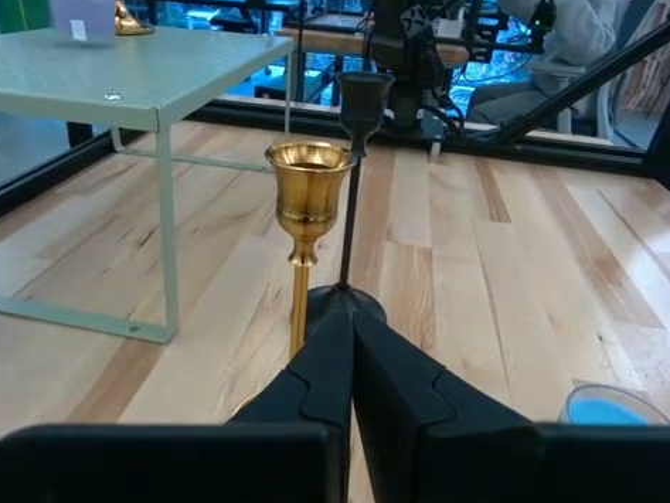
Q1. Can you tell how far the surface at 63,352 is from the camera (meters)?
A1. roughly 0.29m

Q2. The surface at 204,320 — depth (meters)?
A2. roughly 0.33m

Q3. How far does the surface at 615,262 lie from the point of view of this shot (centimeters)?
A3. roughly 46cm

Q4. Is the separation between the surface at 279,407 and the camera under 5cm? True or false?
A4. false

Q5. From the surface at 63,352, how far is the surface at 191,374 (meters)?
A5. roughly 0.09m

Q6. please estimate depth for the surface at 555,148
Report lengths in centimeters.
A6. roughly 70cm

